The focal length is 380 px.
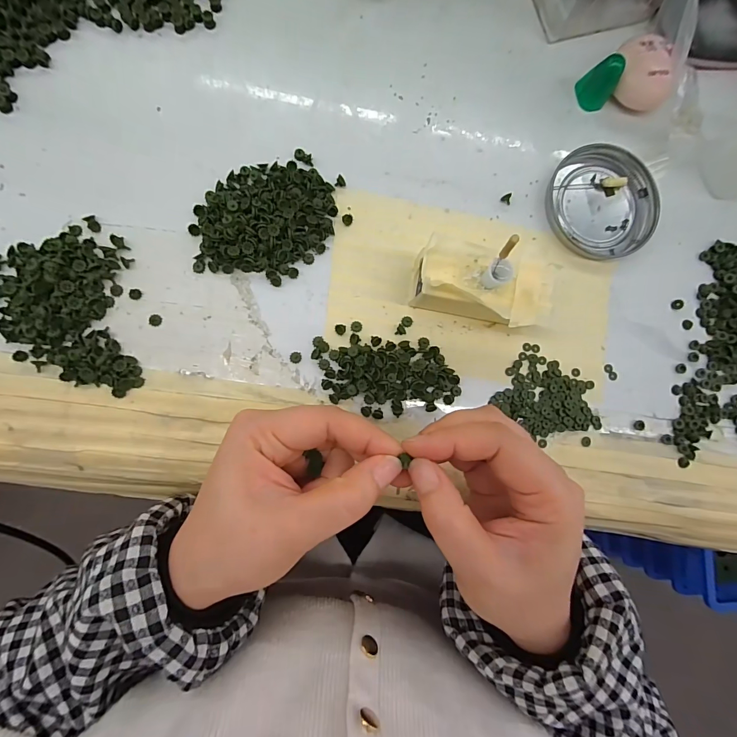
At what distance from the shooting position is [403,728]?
179mm

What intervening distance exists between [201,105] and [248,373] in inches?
7.00

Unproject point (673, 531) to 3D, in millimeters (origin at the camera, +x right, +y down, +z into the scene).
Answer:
(209, 112, 259)

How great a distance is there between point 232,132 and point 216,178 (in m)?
0.03

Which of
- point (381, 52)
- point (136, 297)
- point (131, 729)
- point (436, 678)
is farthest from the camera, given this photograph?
point (381, 52)

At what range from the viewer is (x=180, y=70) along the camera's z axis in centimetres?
25.0

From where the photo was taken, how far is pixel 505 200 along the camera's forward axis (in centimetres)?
26.5

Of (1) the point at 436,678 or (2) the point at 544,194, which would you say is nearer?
(1) the point at 436,678

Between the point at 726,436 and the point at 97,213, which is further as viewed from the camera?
the point at 726,436

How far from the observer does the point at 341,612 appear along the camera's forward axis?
0.23 m

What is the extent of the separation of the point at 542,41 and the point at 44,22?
0.33 meters

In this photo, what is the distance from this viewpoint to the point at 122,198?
239 millimetres

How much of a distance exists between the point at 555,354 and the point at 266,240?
0.20 m

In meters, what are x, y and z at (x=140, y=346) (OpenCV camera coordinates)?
(-0.139, -0.013, 0.232)

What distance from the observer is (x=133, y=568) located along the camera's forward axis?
0.17 meters

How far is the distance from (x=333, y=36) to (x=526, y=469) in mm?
304

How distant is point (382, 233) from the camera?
254 millimetres

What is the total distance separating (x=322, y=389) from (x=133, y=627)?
0.14 metres

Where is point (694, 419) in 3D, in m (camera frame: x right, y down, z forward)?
(0.226, 0.035, 0.263)

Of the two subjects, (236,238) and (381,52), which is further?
(381,52)

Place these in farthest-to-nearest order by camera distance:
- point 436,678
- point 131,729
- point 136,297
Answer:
point 136,297
point 436,678
point 131,729

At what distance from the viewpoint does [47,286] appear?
0.711 ft

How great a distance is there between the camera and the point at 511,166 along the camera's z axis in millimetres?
269
